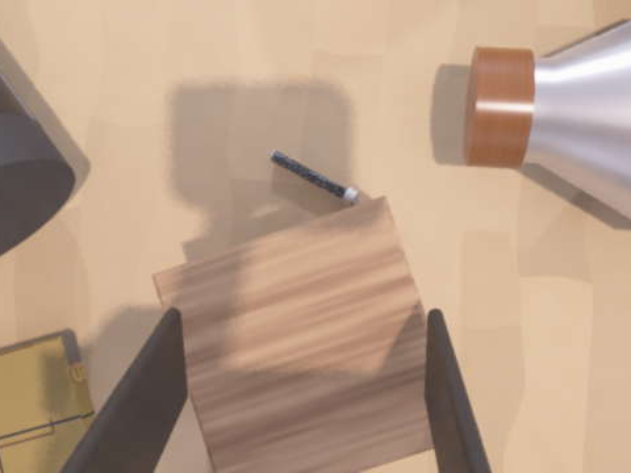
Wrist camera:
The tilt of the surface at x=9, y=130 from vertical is 20°.
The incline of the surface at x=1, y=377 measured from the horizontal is 0°.
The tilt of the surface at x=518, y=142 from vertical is 47°.
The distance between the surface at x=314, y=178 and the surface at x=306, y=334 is 6.5 centimetres.
